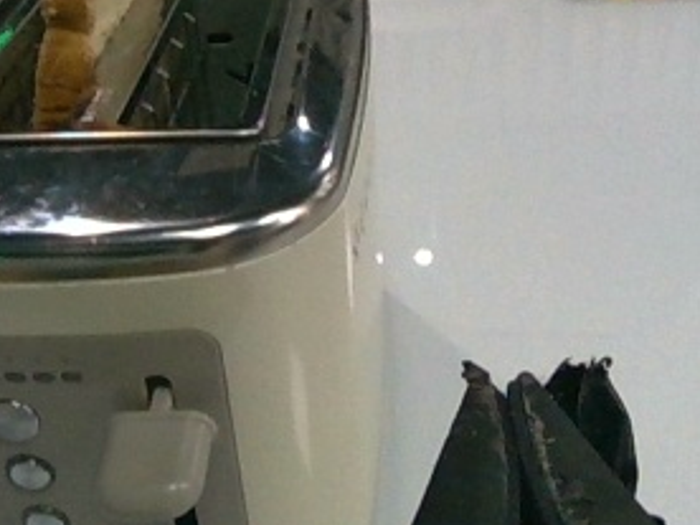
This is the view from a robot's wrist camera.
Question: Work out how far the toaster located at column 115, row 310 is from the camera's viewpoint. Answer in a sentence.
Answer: Relative to the camera, the toaster located at column 115, row 310 sits at a depth of 10.0 inches.

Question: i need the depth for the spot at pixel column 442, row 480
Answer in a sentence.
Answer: The depth of the spot at pixel column 442, row 480 is 3.3 inches.

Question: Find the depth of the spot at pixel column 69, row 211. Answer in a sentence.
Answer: From the viewpoint of this photo, the spot at pixel column 69, row 211 is 10.0 inches away.

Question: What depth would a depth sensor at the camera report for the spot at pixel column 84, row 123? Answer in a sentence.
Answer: The range from the camera to the spot at pixel column 84, row 123 is 11.5 inches.

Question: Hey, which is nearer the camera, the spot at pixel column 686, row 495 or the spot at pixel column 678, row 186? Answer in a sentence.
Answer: Of the spot at pixel column 678, row 186 and the spot at pixel column 686, row 495, the one nearer the lens is the spot at pixel column 686, row 495.

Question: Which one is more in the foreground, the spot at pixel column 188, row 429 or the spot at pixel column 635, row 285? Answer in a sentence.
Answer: Measured from the camera, the closer of the spot at pixel column 188, row 429 and the spot at pixel column 635, row 285 is the spot at pixel column 188, row 429.

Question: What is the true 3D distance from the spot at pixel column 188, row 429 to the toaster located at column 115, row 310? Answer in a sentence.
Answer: A string stretched from the spot at pixel column 188, row 429 to the toaster located at column 115, row 310 would measure 1.4 inches.

